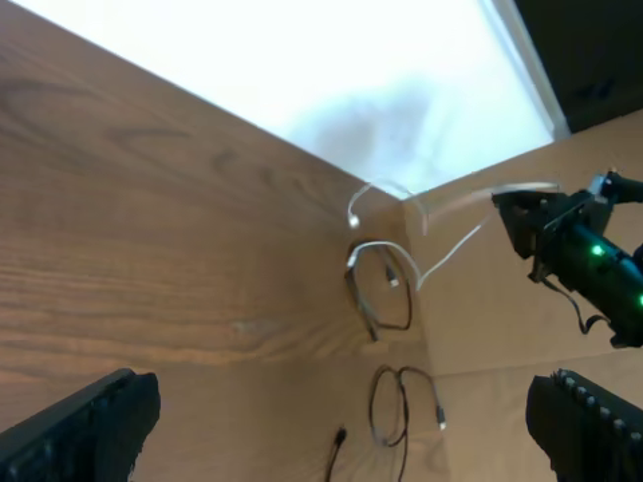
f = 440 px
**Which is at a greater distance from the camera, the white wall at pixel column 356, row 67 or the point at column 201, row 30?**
white wall at pixel column 356, row 67

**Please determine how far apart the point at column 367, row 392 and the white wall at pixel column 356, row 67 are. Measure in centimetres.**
50.1

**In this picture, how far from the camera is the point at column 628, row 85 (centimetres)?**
77.6

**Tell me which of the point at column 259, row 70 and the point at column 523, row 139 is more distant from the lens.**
point at column 523, row 139

